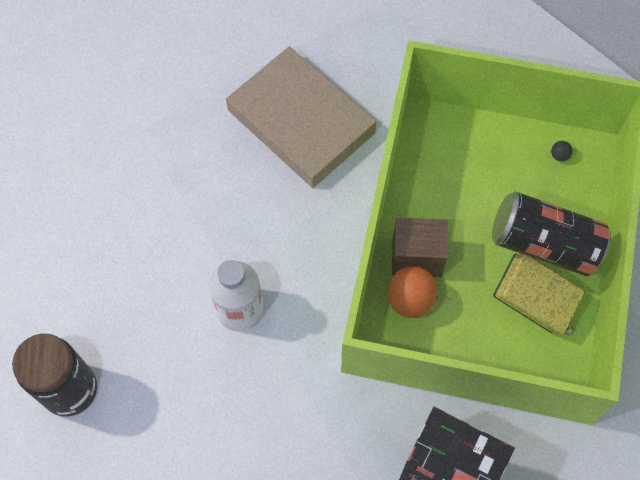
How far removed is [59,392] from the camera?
1.080m

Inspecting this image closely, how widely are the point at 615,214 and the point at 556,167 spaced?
0.110 metres

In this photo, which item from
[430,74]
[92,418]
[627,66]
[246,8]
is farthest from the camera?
[627,66]

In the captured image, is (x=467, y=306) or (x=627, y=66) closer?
(x=467, y=306)

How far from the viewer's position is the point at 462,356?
3.923 ft

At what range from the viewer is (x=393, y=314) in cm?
121.7

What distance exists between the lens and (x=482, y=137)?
130.9 cm

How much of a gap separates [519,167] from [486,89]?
4.34 inches

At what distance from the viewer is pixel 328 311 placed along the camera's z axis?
1222mm

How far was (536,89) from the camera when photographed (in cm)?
125.3

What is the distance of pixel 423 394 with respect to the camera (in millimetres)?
1181

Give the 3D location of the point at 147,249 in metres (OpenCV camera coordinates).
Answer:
(-0.219, 0.012, 1.256)

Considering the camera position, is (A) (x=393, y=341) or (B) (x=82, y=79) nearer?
(A) (x=393, y=341)

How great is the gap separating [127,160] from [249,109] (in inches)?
6.87

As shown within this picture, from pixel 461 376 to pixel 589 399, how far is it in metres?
0.139

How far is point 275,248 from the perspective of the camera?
49.41 inches

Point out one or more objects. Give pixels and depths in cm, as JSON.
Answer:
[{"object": "box", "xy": [301, 116], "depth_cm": 129.0}, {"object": "jar", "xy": [54, 374], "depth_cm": 106.4}]

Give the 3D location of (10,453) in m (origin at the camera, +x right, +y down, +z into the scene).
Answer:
(-0.362, 0.250, 1.160)
